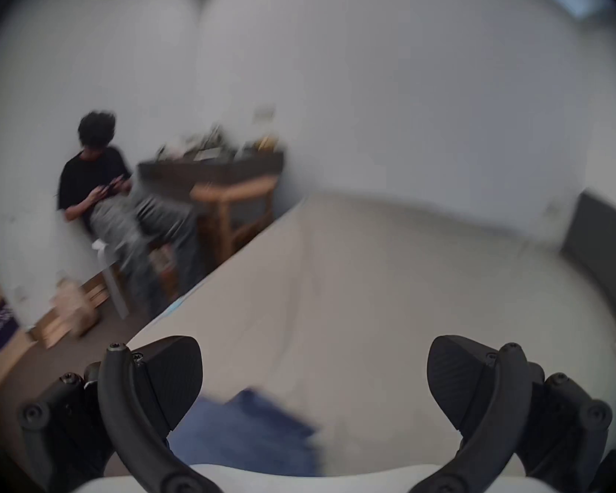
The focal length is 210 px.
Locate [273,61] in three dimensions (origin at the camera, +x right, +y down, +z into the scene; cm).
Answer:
(-24.8, -124.2, 104.5)

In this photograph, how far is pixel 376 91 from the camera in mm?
957

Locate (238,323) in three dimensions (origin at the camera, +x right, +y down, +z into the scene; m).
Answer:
(-0.163, 0.180, 0.457)

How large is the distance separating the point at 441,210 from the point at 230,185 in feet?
4.078

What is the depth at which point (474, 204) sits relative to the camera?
1.025 meters

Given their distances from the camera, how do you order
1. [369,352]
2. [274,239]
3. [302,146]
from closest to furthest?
[369,352]
[274,239]
[302,146]

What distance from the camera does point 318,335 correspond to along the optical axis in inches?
17.63

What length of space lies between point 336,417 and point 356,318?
249mm

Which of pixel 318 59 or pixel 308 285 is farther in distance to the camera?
pixel 318 59

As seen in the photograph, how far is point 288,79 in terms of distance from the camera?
1.086m

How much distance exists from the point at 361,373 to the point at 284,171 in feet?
4.385

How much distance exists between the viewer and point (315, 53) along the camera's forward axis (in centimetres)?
94.5

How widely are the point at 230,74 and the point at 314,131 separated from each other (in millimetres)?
856

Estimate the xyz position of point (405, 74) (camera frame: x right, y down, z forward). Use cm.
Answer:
(55.1, -97.7, 84.0)

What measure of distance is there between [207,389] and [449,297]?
2.247 feet

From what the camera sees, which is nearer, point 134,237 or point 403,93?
point 134,237

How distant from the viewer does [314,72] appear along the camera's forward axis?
3.328 feet

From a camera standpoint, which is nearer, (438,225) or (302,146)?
(438,225)

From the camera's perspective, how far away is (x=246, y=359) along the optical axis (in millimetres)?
380

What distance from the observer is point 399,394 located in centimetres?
31.9

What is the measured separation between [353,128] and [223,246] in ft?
3.263

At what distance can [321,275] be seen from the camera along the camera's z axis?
2.068 feet

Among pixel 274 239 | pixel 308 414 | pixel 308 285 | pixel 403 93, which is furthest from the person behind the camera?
pixel 403 93
